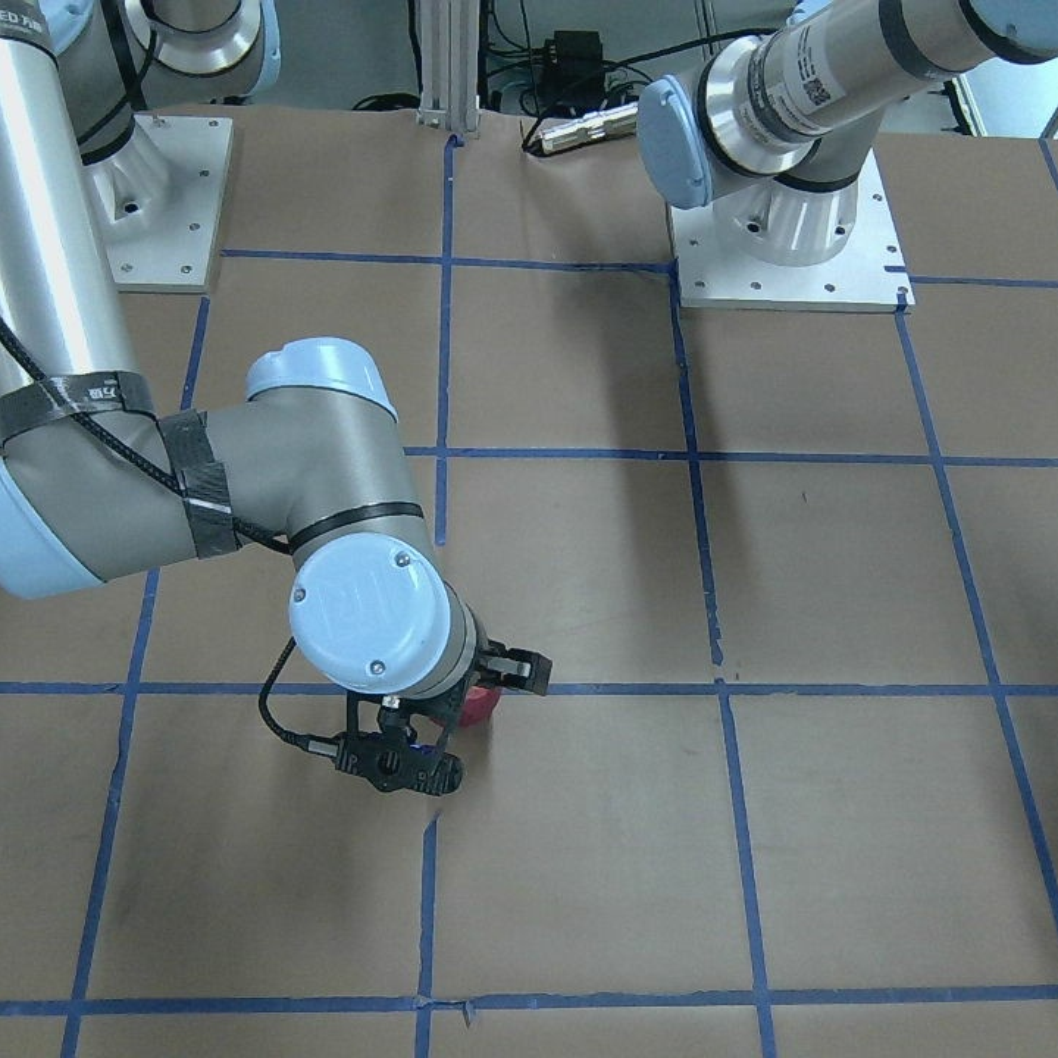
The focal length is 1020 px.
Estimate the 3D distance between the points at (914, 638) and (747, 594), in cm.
15.1
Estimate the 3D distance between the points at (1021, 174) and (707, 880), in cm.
92.8
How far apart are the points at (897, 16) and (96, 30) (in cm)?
67.6
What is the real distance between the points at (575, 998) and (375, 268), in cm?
73.5
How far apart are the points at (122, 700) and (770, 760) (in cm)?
53.0
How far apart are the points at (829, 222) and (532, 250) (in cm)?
31.2
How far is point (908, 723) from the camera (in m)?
0.86
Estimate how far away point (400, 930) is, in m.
0.76
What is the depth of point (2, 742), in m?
0.81
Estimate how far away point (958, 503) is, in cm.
96.8
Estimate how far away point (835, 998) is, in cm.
74.7
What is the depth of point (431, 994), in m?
0.74
